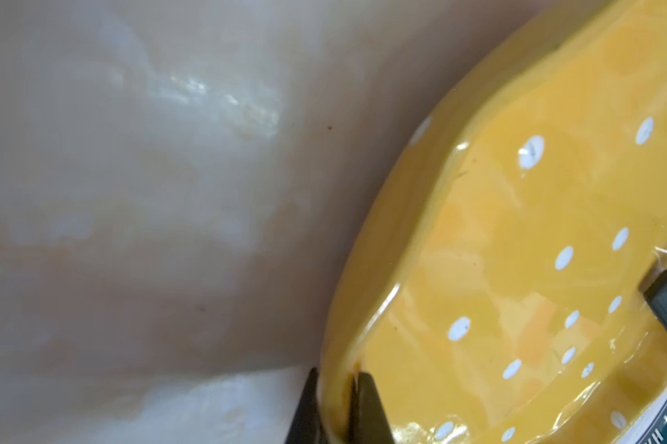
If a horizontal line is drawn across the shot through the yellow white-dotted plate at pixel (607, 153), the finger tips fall below it.
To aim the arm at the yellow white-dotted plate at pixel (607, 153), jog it 3.5 in right and 1.5 in up.
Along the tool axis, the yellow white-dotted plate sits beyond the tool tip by 1.9 in.
